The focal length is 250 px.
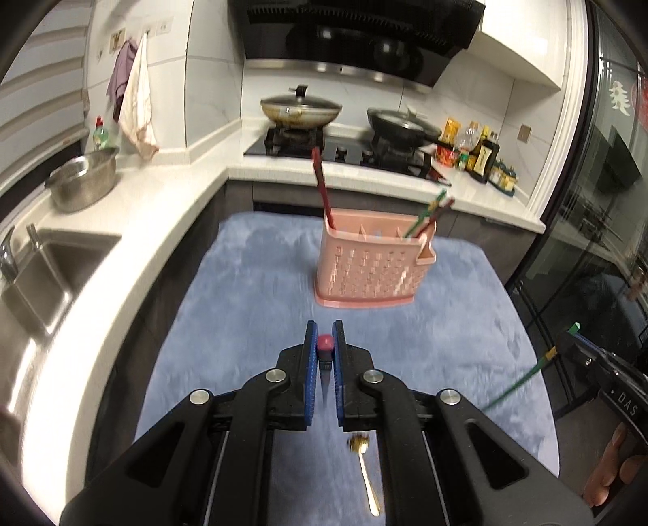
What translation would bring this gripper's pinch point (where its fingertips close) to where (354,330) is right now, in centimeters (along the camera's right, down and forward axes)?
(4.7, 7.4, 25.7)

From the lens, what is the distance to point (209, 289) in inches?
15.88

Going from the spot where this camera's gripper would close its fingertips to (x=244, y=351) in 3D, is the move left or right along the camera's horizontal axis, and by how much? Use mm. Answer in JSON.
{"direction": "left", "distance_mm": 116}

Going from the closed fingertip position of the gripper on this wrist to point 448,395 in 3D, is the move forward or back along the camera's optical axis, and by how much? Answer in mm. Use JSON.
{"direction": "back", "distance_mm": 65}

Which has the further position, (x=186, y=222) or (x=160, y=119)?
(x=160, y=119)

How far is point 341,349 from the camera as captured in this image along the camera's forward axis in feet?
0.32

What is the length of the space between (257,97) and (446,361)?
1.30m

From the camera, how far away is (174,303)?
0.47 m

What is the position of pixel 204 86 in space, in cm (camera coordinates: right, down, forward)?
(-40.7, -59.8, 61.5)

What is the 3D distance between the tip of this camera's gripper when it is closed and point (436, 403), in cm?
7.6

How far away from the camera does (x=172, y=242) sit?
1.388ft

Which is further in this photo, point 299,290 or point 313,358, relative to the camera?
point 299,290

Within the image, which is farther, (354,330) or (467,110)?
(467,110)

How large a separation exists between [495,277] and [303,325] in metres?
0.51

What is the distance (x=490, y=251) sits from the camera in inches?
36.05

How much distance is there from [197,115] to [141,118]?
0.651 feet

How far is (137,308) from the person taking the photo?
1.030 feet

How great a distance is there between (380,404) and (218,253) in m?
0.47

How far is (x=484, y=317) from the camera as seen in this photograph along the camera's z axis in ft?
1.43

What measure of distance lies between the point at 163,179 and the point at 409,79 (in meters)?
1.10

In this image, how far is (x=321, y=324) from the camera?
38.7 cm

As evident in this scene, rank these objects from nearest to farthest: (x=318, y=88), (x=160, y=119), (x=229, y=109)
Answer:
(x=160, y=119)
(x=229, y=109)
(x=318, y=88)

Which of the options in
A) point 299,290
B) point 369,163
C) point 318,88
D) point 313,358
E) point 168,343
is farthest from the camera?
point 318,88

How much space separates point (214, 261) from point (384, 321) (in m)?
0.34

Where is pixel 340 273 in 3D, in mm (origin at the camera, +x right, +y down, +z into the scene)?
(24, 17, 374)

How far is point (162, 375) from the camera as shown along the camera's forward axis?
0.902 ft

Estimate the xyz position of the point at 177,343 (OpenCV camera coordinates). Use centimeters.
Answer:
(-22.3, 12.3, 31.7)
